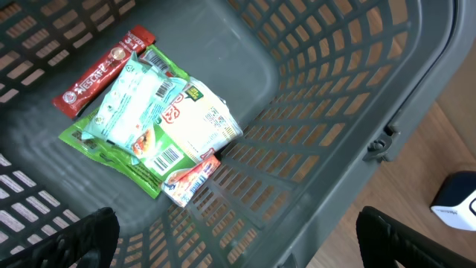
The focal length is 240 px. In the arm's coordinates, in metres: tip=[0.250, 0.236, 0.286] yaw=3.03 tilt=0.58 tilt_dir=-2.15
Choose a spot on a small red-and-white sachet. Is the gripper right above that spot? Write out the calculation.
Small red-and-white sachet: at (190, 178)
Where the gripper would land: (190, 171)
Gap right in the image ≈ 0.001 m
Gap up in the image ≈ -0.010 m
Image right, in the arm's axes = (cos(yaw), sin(yaw)) = (cos(3.03), sin(3.03)) = (-0.994, 0.111)
Image up, in the arm's axes = (-sin(yaw), cos(yaw)) = (-0.111, -0.994)
Move = gap right * image right + gap up * image up = 0.001 * (-0.994, 0.111) + (-0.010) * (-0.111, -0.994) = (0.000, 0.010) m
Target = tip + move = (0.250, 0.236) + (0.000, 0.010) = (0.250, 0.246) m
Length of the move = sqrt(0.000^2 + 0.010^2) = 0.010 m
Lined up (within 0.02 m)? 0.010 < 0.02, so yes
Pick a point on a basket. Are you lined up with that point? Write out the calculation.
Basket: at (335, 89)
Where the gripper would land: (190, 171)
Gap right in the image ≈ 0.139 m
Gap up in the image ≈ 0.089 m
Image right, in the arm's axes = (cos(yaw), sin(yaw)) = (cos(3.03), sin(3.03)) = (-0.994, 0.111)
Image up, in the arm's axes = (-sin(yaw), cos(yaw)) = (-0.111, -0.994)
Move = gap right * image right + gap up * image up = 0.139 * (-0.994, 0.111) + 0.089 * (-0.111, -0.994) = (-0.148, -0.073) m
Target = tip + move = (0.250, 0.236) + (-0.148, -0.073) = (0.102, 0.163) m
Length of the move = sqrt((-0.148)^2 + (-0.073)^2) = 0.165 m
Lined up (within 0.02 m)? 0.165 >= 0.02, so no
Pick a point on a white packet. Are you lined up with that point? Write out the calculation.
White packet: at (204, 118)
Where the gripper would land: (190, 171)
Gap right in the image ≈ 0.012 m
Gap up in the image ≈ 0.059 m
Image right, in the arm's axes = (cos(yaw), sin(yaw)) = (cos(3.03), sin(3.03)) = (-0.994, 0.111)
Image up, in the arm's axes = (-sin(yaw), cos(yaw)) = (-0.111, -0.994)
Move = gap right * image right + gap up * image up = 0.012 * (-0.994, 0.111) + 0.059 * (-0.111, -0.994) = (-0.018, -0.057) m
Target = tip + move = (0.250, 0.236) + (-0.018, -0.057) = (0.232, 0.179) m
Length of the move = sqrt((-0.018)^2 + (-0.057)^2) = 0.060 m
Lined up (within 0.02 m)? 0.060 >= 0.02, so no
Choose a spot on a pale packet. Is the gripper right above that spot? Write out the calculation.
Pale packet: at (134, 104)
Where the gripper would land: (190, 171)
Gap right in the image ≈ -0.066 m
Gap up in the image ≈ 0.080 m
Image right, in the arm's axes = (cos(yaw), sin(yaw)) = (cos(3.03), sin(3.03)) = (-0.994, 0.111)
Image up, in the arm's axes = (-sin(yaw), cos(yaw)) = (-0.111, -0.994)
Move = gap right * image right + gap up * image up = -0.066 * (-0.994, 0.111) + 0.080 * (-0.111, -0.994) = (0.057, -0.087) m
Target = tip + move = (0.250, 0.236) + (0.057, -0.087) = (0.307, 0.149) m
Length of the move = sqrt(0.057^2 + (-0.087)^2) = 0.104 m
Lined up (within 0.02 m)? 0.104 >= 0.02, so no
